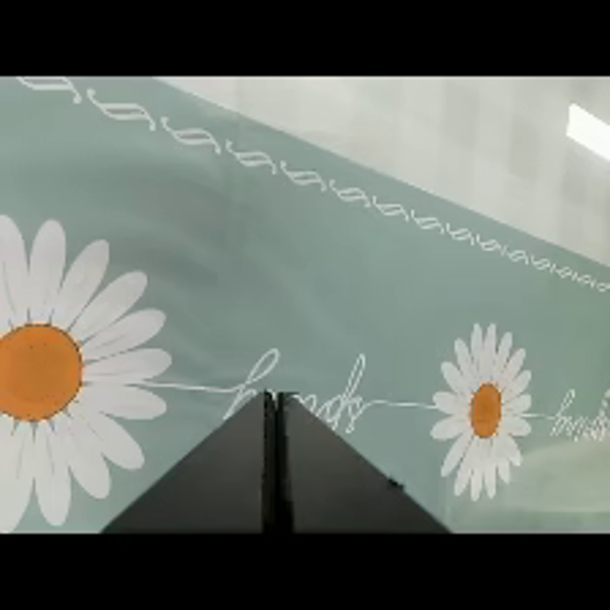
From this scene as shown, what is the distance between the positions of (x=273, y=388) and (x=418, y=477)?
0.134 metres

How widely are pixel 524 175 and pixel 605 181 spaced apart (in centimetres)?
13.0

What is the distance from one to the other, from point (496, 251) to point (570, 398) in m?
0.159

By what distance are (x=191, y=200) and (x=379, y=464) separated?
193 mm

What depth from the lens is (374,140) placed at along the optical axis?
0.378 m

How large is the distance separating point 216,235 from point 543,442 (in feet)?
1.099

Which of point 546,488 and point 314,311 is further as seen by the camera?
point 546,488

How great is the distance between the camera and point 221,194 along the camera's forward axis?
31.0 centimetres

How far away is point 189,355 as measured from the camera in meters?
0.299

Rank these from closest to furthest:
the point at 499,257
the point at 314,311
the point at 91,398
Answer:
the point at 91,398 < the point at 314,311 < the point at 499,257

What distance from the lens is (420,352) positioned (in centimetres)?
40.8

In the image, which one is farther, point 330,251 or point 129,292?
point 330,251

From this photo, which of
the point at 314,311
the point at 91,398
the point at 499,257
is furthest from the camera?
the point at 499,257

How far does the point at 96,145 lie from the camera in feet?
0.884

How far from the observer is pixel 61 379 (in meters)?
0.260

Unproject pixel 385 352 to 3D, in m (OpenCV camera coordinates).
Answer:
(0.060, 0.022, 0.387)

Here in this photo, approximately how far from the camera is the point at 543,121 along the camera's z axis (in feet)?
1.635

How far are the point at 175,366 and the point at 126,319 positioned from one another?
32mm

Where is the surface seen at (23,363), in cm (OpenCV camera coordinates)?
(-10.0, 1.8, 25.1)

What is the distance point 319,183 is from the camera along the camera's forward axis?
0.351m

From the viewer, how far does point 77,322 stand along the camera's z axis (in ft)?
0.868

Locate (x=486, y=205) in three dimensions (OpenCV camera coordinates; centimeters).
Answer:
(13.9, -7.6, 45.2)
